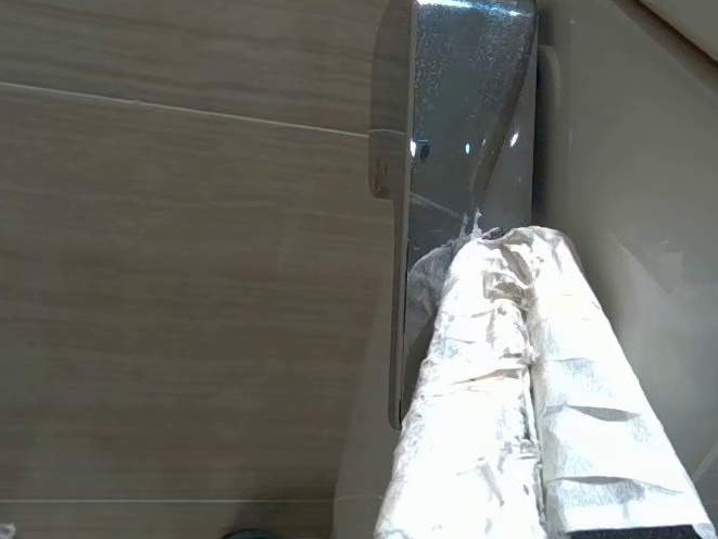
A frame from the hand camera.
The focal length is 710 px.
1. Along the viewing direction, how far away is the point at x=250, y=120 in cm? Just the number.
36.1
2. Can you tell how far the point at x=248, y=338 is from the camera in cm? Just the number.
47.5
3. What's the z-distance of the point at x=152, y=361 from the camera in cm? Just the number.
47.4
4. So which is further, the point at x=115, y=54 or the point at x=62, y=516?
point at x=62, y=516
